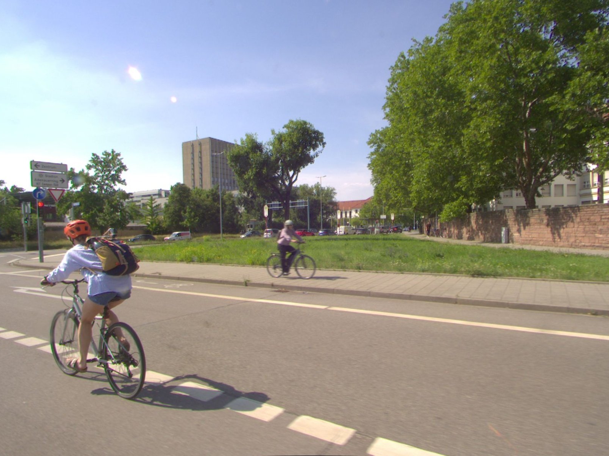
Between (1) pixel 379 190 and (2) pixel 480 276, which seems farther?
(1) pixel 379 190

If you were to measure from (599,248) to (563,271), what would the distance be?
1228 centimetres

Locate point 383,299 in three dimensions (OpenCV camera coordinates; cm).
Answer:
(184, 161, 869)

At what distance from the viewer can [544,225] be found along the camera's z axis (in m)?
22.6

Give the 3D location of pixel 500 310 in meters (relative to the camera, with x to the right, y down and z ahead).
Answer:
(3.92, 1.58, 7.39)

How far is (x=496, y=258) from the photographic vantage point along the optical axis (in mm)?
15193

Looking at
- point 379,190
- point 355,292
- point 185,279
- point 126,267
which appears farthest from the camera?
point 379,190

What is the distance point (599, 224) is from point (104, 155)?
6894cm

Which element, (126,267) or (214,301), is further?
(214,301)

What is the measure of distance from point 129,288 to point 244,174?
31.7 metres

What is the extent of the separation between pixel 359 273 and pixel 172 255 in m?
10.5

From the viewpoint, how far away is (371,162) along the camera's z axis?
4094 centimetres

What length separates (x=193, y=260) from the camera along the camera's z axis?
1686 centimetres

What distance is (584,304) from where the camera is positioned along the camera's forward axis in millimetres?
7158

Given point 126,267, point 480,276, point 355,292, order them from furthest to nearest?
point 480,276, point 355,292, point 126,267

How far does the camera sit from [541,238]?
22913 mm

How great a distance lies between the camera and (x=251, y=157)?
33549mm

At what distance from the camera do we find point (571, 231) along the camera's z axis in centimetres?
2049

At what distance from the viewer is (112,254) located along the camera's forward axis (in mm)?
3390

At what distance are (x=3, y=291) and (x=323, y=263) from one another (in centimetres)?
958

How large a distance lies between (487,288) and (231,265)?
390 inches

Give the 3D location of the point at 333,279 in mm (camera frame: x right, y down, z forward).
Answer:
(877, 1473, 11154)

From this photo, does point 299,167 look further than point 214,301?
Yes
